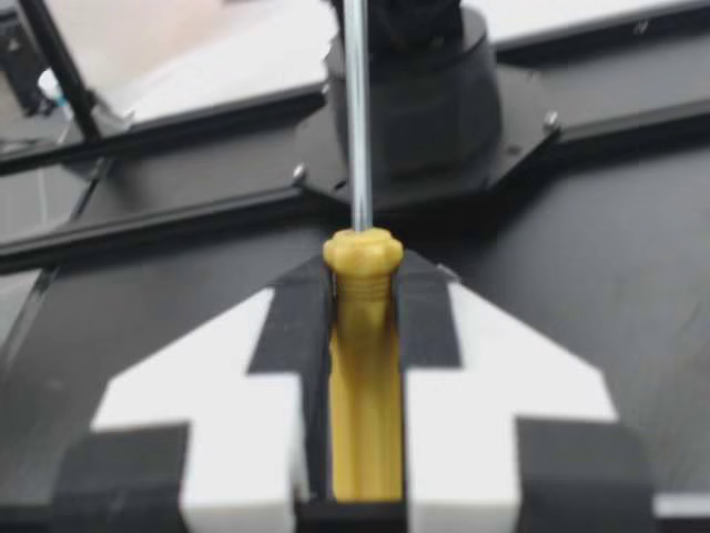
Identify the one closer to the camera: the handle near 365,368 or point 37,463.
The handle near 365,368 is closest.
